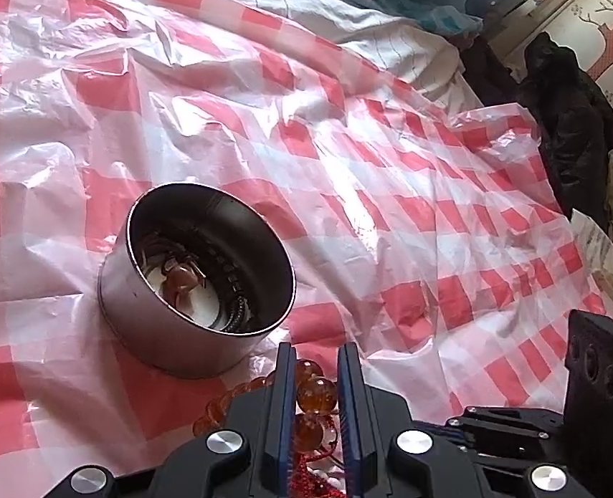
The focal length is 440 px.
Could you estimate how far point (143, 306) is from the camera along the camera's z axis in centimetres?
19.2

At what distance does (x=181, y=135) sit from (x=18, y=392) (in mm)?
233

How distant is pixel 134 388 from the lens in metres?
0.196

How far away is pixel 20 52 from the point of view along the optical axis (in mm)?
247

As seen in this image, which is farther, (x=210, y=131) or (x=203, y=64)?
(x=203, y=64)

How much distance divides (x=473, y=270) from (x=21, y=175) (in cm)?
47.3

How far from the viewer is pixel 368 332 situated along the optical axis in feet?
1.106

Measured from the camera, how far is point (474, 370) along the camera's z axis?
0.390 meters

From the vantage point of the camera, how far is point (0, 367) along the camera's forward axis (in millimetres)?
154

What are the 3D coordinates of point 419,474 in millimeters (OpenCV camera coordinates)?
(20, 41, 71)

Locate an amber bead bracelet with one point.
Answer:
(315,395)

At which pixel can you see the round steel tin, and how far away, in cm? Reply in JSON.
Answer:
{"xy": [200, 281], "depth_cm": 25.0}

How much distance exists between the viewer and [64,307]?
0.629 ft

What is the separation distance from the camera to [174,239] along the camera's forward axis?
0.820 feet

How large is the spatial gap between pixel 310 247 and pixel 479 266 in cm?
28.4

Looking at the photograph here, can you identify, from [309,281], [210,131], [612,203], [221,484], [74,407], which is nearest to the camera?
[221,484]

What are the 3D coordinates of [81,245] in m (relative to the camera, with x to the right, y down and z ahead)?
(-0.123, -0.002, 0.219)

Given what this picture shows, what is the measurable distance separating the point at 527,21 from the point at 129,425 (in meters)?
1.894
